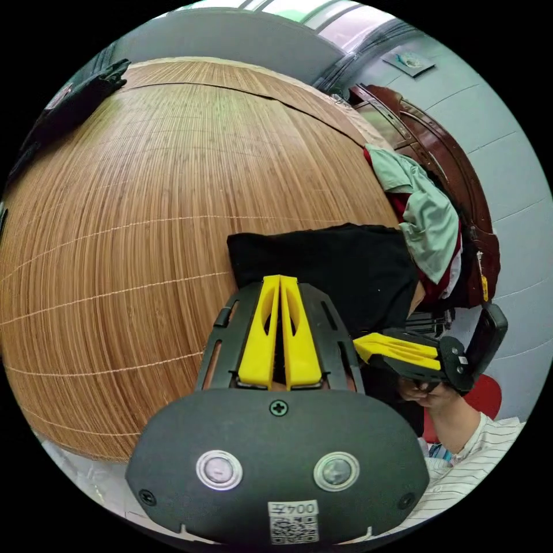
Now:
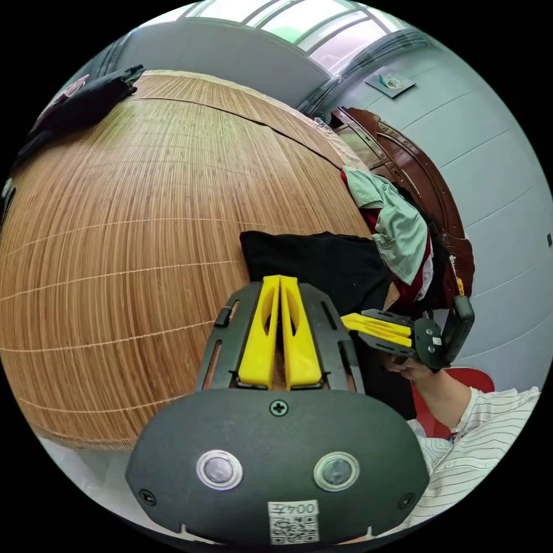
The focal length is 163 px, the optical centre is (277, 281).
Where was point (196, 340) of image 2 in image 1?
[173, 376]
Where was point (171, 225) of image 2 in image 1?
[142, 230]
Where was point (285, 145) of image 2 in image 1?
[298, 120]
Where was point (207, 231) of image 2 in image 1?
[186, 233]
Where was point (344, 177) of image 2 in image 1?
[368, 156]
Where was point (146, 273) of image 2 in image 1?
[115, 296]
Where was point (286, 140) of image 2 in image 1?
[299, 114]
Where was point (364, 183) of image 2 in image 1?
[391, 164]
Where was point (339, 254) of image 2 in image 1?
[363, 252]
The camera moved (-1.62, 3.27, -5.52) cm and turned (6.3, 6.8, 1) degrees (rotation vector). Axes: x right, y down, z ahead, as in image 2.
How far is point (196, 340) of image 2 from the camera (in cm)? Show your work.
In image 1: (173, 376)
Lens distortion: too large to triangulate
Depth by eye ≈ 14.1 cm
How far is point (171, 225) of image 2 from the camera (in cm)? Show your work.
In image 1: (142, 230)
Lens distortion: too large to triangulate
Depth by eye ≈ 16.0 cm
